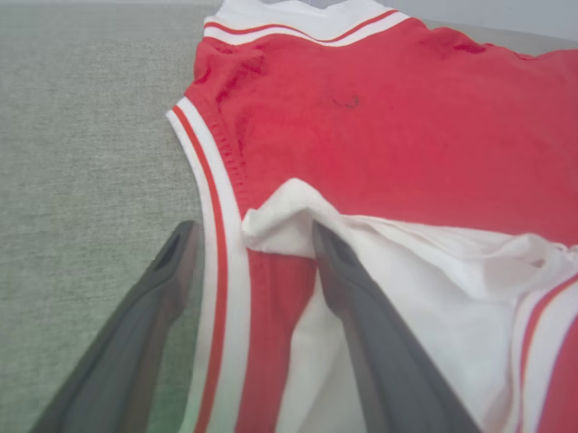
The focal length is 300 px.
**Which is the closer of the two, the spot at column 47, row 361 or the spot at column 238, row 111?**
spot at column 47, row 361

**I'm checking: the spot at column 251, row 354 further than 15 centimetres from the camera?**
No

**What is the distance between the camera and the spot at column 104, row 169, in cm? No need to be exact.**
13

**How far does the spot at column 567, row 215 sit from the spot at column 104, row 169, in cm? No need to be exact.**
23

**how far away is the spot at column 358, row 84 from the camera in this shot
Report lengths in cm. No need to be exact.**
19

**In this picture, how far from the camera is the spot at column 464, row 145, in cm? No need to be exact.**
18

